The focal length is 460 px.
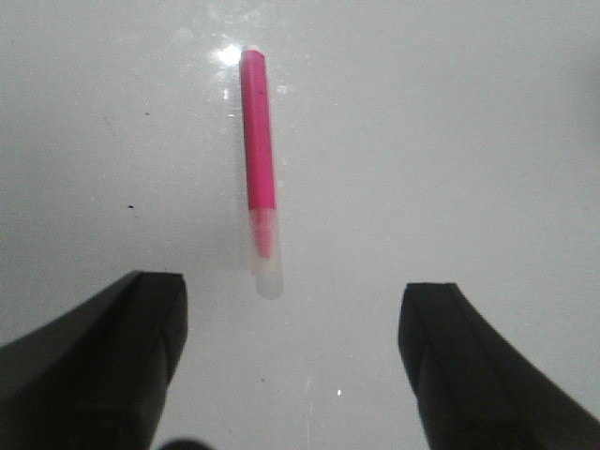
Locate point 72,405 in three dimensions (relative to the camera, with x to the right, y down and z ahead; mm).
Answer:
(-35, 31, 72)

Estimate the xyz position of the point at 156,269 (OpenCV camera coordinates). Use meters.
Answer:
(-0.080, 0.036, 0.254)

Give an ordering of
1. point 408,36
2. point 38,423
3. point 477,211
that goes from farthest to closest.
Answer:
point 408,36, point 477,211, point 38,423

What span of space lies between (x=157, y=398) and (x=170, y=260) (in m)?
0.17

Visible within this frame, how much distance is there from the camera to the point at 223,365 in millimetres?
245

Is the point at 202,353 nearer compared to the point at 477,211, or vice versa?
the point at 202,353

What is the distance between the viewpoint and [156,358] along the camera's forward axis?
0.284ft

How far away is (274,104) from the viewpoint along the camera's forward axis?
275mm

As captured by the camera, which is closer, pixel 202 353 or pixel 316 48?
pixel 202 353

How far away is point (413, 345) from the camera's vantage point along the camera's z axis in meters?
0.10

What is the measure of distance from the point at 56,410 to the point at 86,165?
219 mm

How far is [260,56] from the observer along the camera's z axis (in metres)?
0.27

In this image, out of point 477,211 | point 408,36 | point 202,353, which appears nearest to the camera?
point 202,353

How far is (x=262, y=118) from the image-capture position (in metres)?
0.26

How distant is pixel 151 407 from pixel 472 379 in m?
0.06

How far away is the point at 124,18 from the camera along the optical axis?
283mm

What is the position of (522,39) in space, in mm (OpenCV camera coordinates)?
(139, -103, 290)

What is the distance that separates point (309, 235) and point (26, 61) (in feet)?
0.65

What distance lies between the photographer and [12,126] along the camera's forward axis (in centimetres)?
26.6

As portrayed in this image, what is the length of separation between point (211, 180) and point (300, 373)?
0.12m

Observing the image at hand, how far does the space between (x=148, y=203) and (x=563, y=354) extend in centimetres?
24.4

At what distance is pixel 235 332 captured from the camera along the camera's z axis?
249 mm

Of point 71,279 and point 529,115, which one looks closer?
point 71,279
